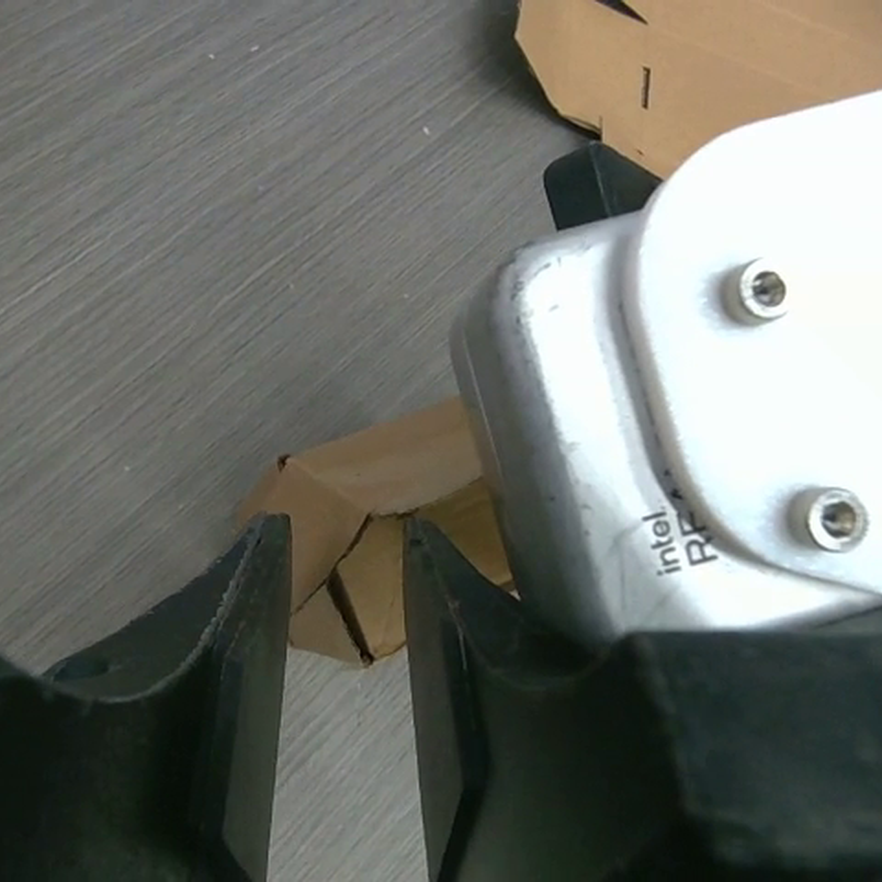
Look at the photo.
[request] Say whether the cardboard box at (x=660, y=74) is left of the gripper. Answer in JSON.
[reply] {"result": false}
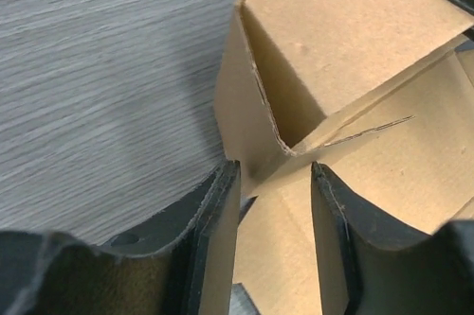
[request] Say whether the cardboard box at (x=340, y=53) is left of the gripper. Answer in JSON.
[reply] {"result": false}
